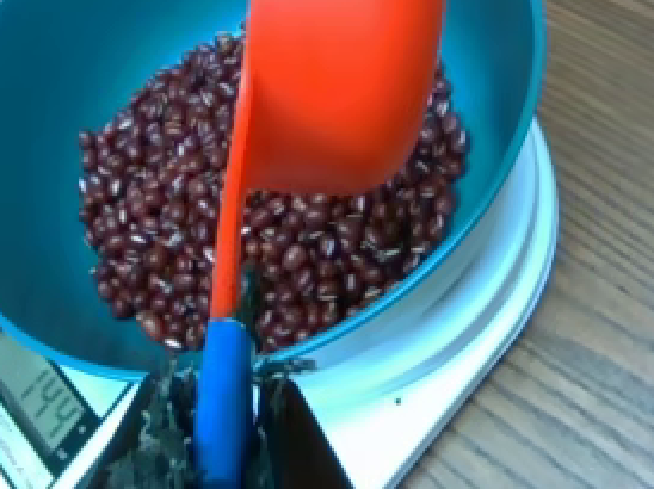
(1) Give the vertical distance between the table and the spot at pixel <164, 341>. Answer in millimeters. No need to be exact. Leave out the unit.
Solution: 57
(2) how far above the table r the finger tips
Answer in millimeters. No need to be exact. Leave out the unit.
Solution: 160
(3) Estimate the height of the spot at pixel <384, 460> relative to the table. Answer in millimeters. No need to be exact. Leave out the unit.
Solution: 22
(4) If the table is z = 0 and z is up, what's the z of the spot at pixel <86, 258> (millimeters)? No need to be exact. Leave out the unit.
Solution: 58
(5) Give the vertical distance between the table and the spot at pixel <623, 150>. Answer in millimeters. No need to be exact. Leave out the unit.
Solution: 0
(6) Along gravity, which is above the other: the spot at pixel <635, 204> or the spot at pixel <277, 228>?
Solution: spot at pixel <277, 228>
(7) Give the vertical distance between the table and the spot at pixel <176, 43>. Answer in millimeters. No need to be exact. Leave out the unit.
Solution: 50
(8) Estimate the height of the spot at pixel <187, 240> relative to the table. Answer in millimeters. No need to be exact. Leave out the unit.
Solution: 59
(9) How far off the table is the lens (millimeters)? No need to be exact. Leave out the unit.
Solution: 253
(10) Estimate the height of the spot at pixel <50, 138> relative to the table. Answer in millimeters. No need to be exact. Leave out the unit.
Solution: 68
